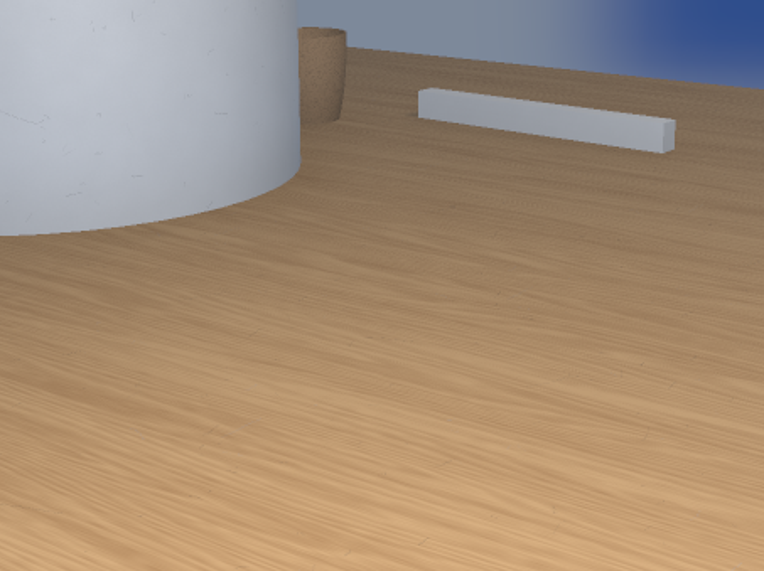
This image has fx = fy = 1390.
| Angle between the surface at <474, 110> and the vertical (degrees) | 0° |
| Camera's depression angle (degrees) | 18° |
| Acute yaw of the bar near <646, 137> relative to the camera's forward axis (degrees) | 49° |
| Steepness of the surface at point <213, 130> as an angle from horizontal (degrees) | 89° |
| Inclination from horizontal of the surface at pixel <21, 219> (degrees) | 89° |
